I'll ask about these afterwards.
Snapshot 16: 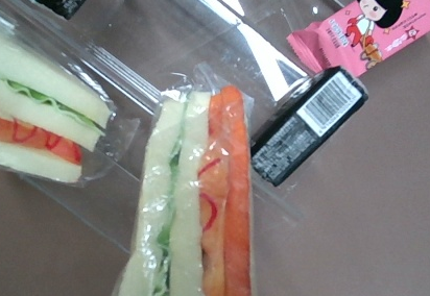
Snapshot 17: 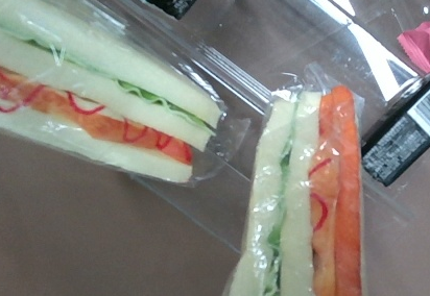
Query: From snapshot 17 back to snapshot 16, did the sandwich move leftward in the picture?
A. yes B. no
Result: A
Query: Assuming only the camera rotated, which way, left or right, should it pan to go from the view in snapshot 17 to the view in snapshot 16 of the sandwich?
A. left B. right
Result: B
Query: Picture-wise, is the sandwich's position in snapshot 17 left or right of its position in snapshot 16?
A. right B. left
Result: A
